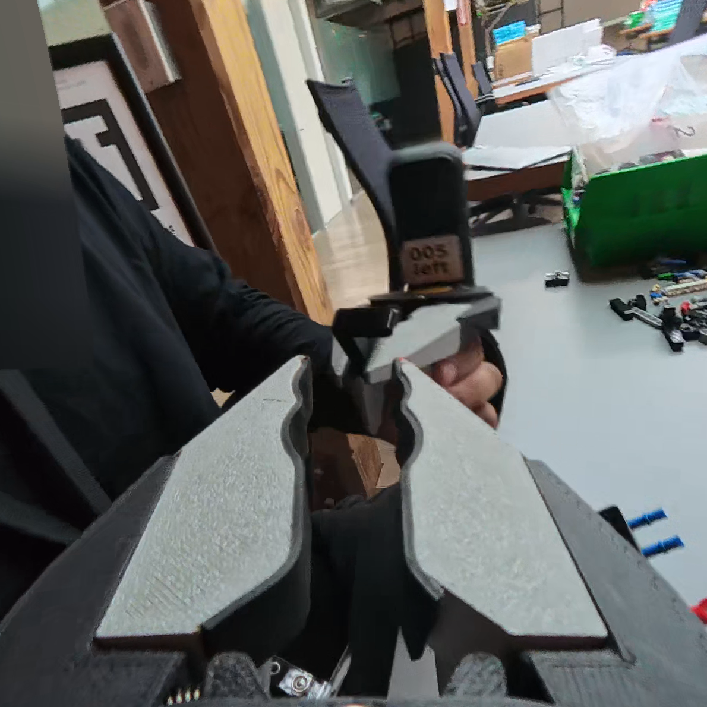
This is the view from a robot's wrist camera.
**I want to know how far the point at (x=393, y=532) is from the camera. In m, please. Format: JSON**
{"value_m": 0.432}

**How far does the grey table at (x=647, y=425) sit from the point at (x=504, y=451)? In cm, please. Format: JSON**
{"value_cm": 28.7}

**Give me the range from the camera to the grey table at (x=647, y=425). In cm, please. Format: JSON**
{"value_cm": 32.3}

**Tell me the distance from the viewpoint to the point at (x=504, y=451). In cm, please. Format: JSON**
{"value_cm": 9.5}

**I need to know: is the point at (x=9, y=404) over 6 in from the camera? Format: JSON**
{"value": true}

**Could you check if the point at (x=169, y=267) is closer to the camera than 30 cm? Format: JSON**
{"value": false}

